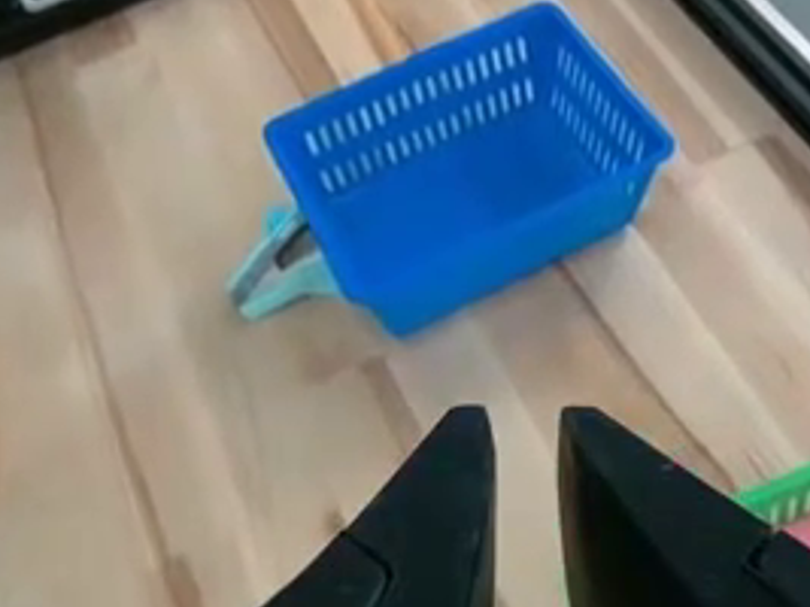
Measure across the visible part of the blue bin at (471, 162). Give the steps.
Real size ≈ 12.0 cm
Opposite edges: (424, 51), (533, 271)
Size in the image = √((533 - 424)² + (271 - 51)²) = 246 px
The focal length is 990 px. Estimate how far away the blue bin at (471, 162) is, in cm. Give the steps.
Depth = focal length × real size / size in the image = 990 × 12.0 / 246 = 48.3 cm
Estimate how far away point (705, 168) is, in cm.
48.3
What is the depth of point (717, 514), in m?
0.08
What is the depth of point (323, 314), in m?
0.47
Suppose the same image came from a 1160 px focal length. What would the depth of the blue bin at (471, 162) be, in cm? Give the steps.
Depth = focal length × real size / size in the image = 1160 × 12.0 / 246 = 56.6 cm
